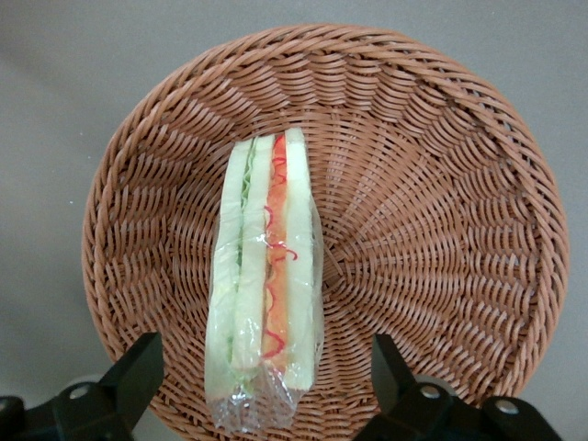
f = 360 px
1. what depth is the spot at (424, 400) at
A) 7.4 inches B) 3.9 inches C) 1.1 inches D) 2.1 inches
B
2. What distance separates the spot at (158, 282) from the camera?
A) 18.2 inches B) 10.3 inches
B
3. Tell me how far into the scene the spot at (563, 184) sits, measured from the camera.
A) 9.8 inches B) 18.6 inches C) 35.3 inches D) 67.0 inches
A
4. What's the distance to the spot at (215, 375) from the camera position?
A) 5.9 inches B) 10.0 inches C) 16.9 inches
A
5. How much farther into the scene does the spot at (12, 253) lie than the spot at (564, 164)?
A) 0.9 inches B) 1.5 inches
B
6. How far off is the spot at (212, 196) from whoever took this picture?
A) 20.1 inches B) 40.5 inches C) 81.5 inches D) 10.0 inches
D
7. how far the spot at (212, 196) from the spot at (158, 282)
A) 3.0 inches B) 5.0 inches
A
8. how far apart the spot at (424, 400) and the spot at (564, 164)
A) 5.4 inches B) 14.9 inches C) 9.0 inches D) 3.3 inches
C
